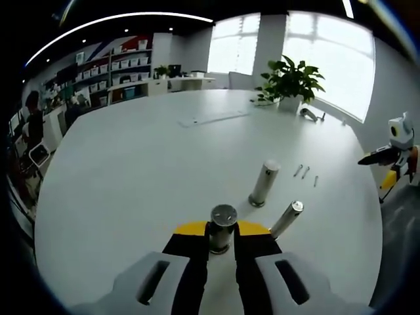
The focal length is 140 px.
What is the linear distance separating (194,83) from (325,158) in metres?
3.429

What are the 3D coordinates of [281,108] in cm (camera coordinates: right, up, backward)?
(39.9, 33.0, -78.1)

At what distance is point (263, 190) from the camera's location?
16.2 cm

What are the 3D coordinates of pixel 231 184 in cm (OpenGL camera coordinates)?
(2.0, -3.7, -20.9)

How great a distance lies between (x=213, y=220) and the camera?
92 mm

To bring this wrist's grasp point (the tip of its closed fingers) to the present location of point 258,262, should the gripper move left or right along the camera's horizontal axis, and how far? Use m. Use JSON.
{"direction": "right", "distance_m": 0.016}

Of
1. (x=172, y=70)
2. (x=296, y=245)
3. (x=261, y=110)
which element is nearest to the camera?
(x=296, y=245)

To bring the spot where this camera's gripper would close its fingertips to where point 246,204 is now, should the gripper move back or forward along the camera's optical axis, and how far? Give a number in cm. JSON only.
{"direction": "forward", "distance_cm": 6.5}

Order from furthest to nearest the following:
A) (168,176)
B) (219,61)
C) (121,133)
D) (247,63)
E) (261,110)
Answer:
(219,61), (247,63), (261,110), (121,133), (168,176)

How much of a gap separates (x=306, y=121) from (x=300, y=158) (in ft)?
1.595

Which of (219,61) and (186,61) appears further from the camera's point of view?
(186,61)

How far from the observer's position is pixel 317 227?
0.483 feet

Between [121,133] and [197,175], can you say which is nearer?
[197,175]

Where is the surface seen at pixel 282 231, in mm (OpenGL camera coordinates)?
(68, -76, -122)

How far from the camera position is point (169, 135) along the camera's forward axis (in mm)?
317

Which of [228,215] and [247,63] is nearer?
[228,215]

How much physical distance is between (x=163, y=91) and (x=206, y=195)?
9.304 feet

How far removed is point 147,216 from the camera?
0.474 feet

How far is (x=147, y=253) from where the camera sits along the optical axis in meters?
0.108

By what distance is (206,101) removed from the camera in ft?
2.102

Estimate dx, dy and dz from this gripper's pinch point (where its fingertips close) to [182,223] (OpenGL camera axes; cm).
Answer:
(-4.6, -1.6, -3.1)

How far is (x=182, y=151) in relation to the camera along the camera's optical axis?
0.872 feet

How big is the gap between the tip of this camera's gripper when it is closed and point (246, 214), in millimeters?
61

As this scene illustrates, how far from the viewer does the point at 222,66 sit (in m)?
3.230

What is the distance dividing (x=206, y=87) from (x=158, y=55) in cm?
310.2

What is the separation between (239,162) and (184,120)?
239 millimetres

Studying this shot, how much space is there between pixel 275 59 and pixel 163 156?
113.98 inches
